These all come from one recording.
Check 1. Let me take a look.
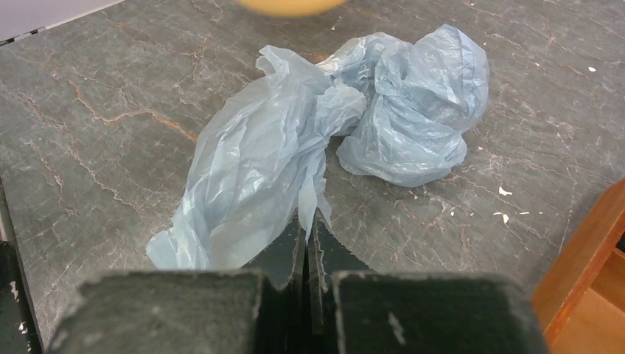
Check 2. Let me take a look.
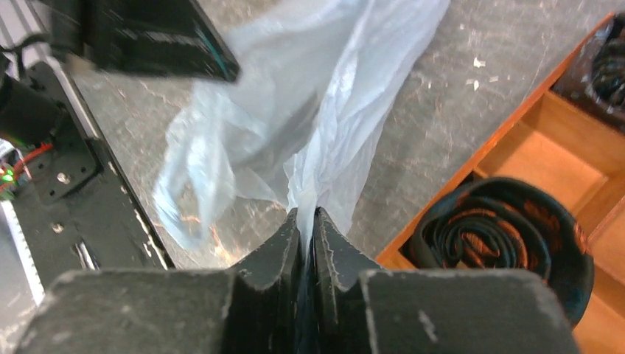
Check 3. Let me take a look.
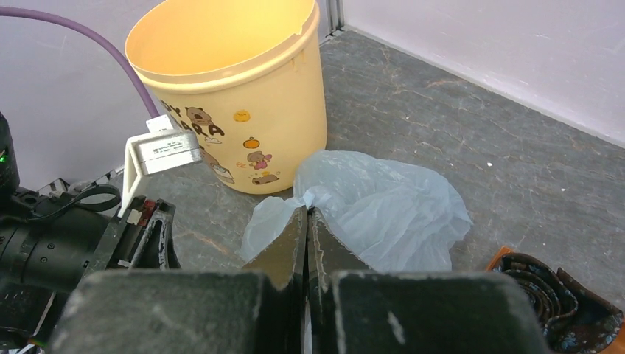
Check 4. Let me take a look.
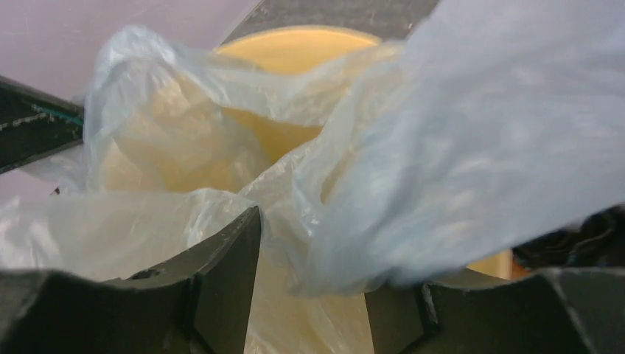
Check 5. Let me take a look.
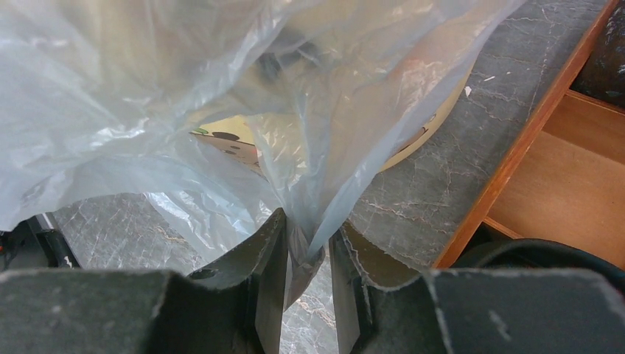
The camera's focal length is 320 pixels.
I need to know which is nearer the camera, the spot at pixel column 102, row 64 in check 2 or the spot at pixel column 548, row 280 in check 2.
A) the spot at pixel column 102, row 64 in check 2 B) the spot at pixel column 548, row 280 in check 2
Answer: A
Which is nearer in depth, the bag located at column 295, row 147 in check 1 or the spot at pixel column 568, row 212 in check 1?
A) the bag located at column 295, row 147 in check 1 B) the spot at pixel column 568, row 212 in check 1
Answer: A
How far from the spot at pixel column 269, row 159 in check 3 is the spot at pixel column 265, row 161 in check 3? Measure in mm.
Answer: 6 mm.
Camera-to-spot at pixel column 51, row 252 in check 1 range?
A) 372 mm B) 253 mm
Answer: B
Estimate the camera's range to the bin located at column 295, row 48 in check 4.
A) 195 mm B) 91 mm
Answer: A
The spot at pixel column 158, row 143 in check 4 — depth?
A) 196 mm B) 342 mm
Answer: A
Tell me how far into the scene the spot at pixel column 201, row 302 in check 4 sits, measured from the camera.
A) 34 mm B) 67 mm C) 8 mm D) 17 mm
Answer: B
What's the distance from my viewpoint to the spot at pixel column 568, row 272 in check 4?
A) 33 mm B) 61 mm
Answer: A
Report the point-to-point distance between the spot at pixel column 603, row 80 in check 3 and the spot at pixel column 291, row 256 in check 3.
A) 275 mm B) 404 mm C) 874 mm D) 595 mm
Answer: D
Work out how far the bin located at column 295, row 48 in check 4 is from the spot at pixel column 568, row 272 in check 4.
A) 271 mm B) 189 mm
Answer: B
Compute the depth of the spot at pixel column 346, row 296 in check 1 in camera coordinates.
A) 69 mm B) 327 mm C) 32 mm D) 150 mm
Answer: C
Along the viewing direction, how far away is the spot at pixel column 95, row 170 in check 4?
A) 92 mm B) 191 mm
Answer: B
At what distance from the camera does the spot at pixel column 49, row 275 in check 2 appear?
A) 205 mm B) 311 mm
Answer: B
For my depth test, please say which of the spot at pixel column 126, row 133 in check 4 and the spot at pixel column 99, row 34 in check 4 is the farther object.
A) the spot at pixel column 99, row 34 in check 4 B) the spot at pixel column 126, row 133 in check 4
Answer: A
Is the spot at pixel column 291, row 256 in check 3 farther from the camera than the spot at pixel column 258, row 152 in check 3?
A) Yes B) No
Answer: B
